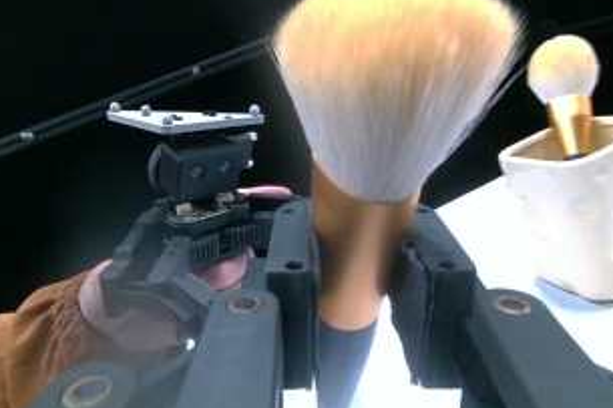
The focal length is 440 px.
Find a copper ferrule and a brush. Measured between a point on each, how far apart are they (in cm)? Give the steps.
Copper ferrule: at (569, 109), depth ≈ 32.0 cm
Brush: at (563, 69), depth ≈ 31.9 cm
Offset across the image ≈ 3.0 cm
Depth offset = 32.0 - 31.9 = 0.1 cm
Distance = √(offset across the image² + depth offset²) = √(3.0² + 0.1²) = 3.0 cm
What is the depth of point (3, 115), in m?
0.981
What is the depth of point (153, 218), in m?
0.244
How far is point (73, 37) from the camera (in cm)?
96.8
